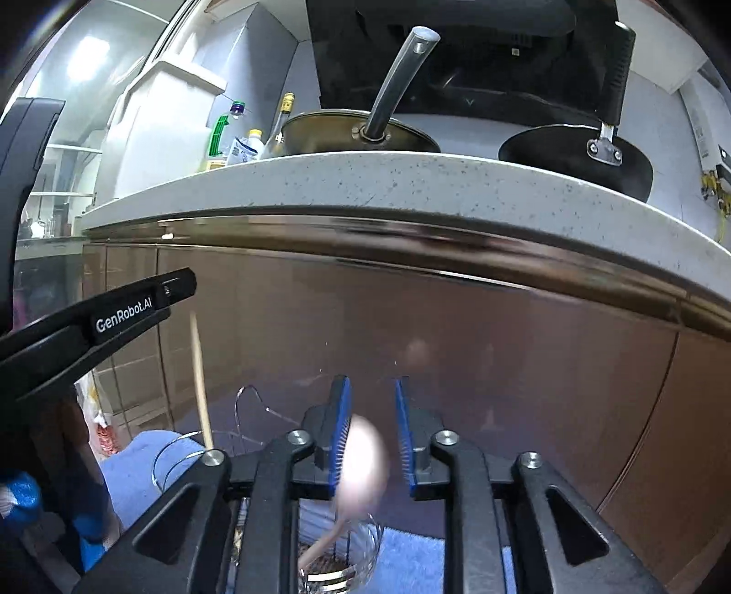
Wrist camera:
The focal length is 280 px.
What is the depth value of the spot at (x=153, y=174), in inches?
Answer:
16 in.
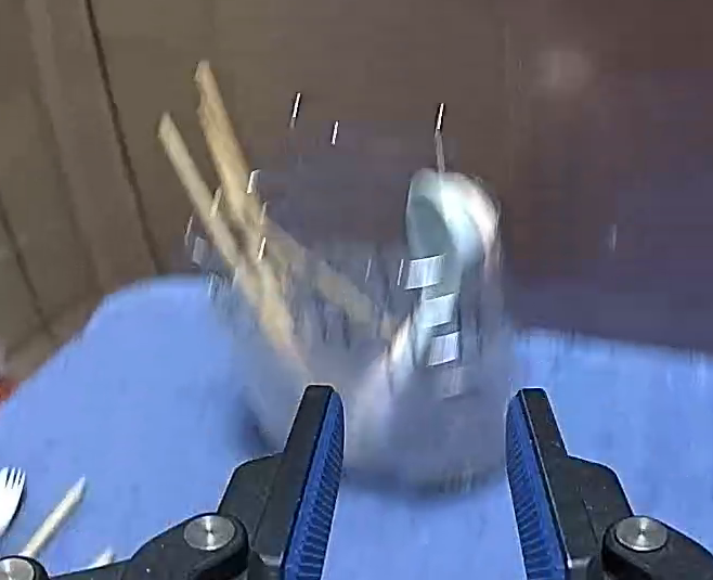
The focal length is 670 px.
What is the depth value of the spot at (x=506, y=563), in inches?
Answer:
11 in.
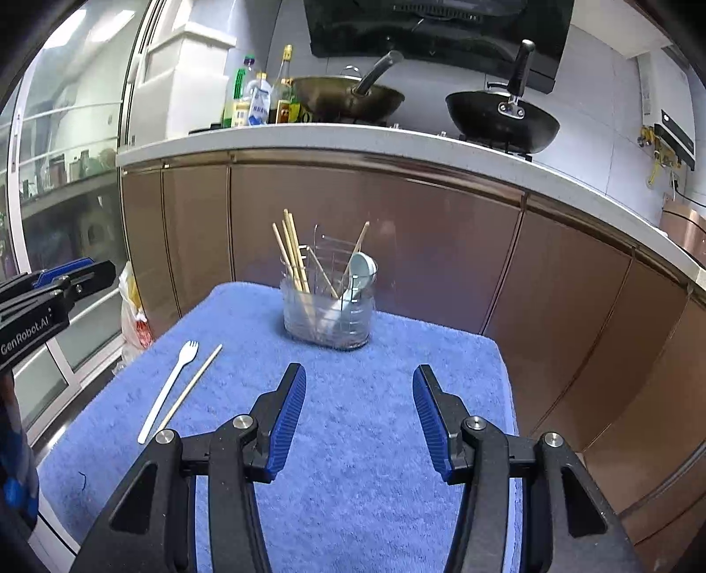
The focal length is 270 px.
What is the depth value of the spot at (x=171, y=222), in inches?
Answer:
23 in.
